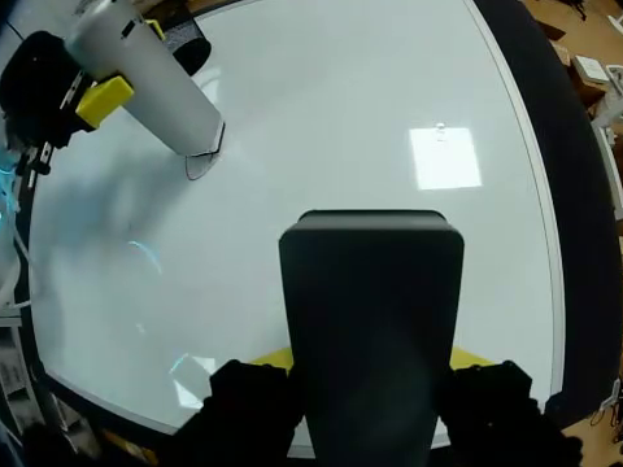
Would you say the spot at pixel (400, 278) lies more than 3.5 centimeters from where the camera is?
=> yes
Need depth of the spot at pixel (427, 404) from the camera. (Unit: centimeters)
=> It's 7.6 centimeters away.
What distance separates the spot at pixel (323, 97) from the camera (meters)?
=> That's 0.245 meters.
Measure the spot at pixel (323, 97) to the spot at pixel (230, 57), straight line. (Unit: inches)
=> It comes to 5.9 inches.
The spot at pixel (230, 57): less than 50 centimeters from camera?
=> yes
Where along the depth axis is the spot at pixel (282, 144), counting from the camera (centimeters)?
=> Somewhere near 24.5 centimeters.
